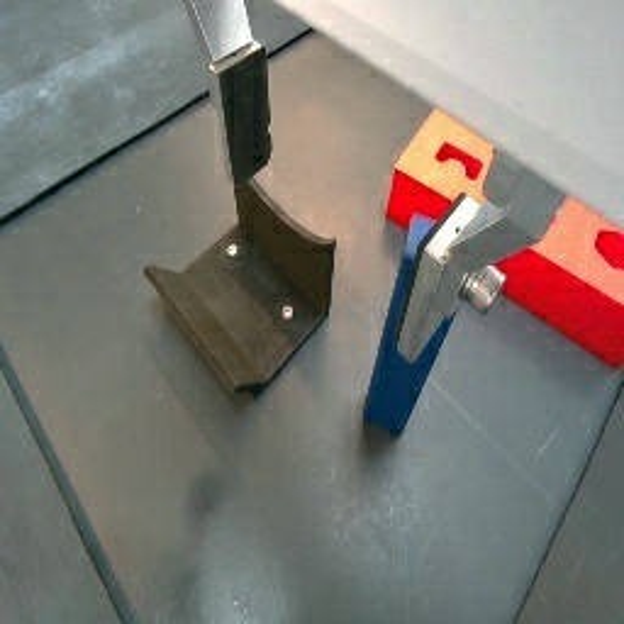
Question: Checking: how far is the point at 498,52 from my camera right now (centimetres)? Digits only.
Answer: 6.3

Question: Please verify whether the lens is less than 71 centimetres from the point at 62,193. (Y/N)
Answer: Y

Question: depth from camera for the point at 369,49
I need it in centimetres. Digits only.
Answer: 8.0

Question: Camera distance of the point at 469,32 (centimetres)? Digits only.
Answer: 6.5

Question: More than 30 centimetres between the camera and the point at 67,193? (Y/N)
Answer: Y

